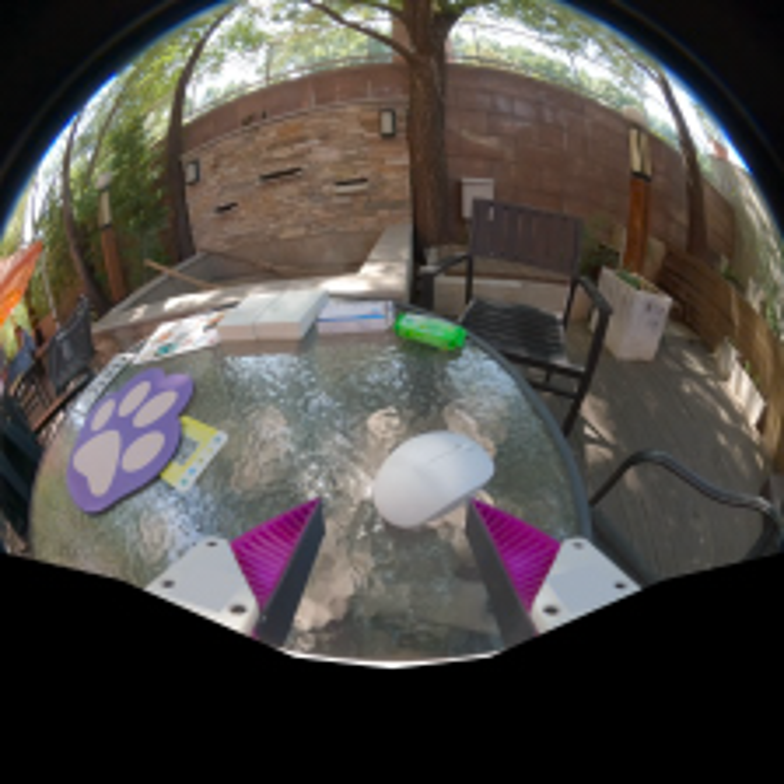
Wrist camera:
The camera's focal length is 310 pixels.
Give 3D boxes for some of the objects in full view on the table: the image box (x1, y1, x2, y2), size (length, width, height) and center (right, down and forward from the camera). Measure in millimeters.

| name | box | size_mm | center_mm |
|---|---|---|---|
| white computer mouse | [371, 430, 494, 528] | [84, 52, 39] | [29, 65, 213] |

